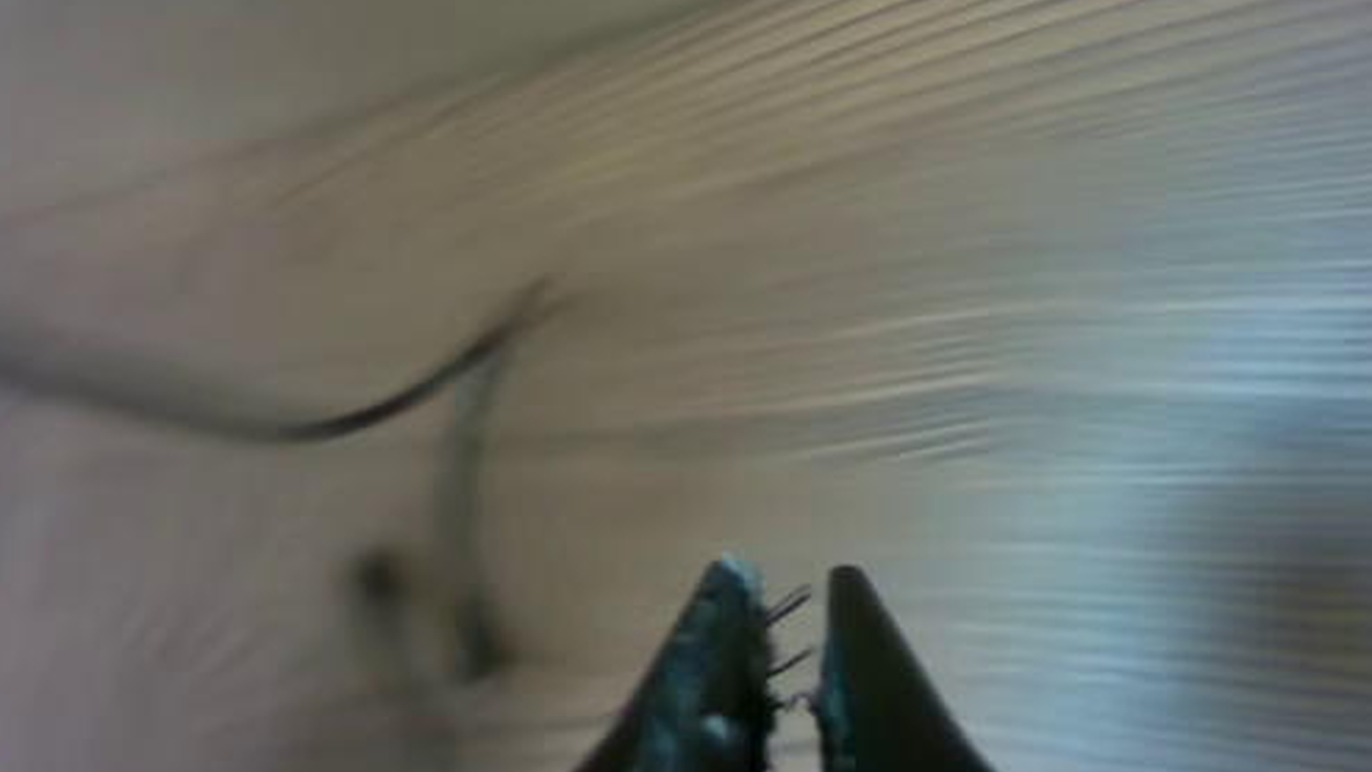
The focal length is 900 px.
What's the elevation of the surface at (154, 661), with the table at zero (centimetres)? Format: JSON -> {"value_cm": 0.0}
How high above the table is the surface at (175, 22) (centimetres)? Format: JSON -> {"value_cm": 8.8}
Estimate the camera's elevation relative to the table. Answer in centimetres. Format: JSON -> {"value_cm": 25.9}
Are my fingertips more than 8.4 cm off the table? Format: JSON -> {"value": true}
